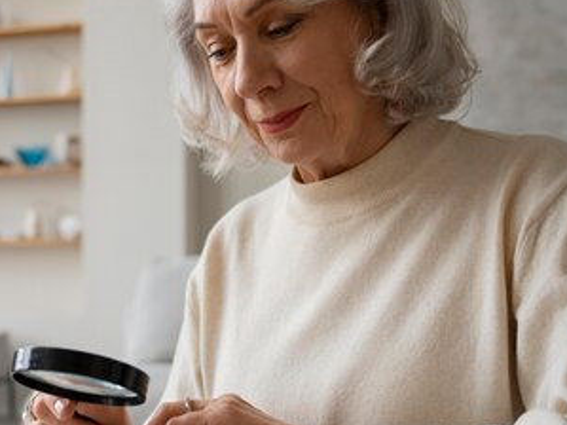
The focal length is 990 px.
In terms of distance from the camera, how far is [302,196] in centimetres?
137

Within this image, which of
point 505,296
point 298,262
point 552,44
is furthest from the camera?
point 552,44

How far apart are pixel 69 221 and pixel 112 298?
56 centimetres

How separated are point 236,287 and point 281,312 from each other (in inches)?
4.7

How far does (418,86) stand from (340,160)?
0.45 feet

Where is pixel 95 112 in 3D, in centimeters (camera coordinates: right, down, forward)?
(-97, -52, 505)

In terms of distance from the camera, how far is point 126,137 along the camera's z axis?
5.01 metres

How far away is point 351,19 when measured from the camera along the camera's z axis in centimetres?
131

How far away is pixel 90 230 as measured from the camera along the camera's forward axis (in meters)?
5.06

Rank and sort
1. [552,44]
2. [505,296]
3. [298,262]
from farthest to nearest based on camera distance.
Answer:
[552,44]
[298,262]
[505,296]

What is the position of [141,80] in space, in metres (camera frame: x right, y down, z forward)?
(-0.72, -0.67, 5.00)

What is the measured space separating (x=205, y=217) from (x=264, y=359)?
12.6 ft

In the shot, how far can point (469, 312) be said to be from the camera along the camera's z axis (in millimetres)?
1162

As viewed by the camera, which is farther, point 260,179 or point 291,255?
point 260,179

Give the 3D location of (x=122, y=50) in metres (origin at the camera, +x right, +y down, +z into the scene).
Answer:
(-0.83, -0.83, 5.02)

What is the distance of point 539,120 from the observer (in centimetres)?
474

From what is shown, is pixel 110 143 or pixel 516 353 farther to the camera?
pixel 110 143

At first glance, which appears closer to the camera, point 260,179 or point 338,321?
point 338,321

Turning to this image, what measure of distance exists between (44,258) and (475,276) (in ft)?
15.0

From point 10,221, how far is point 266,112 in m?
4.48

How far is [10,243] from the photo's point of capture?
5219 millimetres

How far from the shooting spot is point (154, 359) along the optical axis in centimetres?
396

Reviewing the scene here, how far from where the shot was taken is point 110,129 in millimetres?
5028
